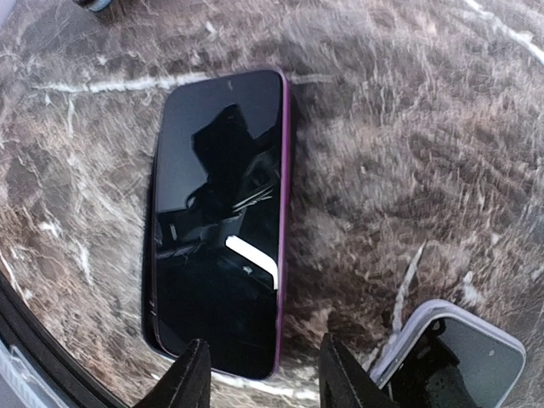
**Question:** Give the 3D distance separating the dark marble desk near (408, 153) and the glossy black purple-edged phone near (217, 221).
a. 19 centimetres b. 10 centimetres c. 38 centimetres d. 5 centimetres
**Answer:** b

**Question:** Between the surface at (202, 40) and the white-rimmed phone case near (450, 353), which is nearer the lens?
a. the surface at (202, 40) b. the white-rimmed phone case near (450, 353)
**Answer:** b

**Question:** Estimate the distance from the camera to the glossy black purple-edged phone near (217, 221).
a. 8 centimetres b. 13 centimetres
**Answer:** b

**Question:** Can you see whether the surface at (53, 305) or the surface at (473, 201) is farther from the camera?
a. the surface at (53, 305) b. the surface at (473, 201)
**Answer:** a

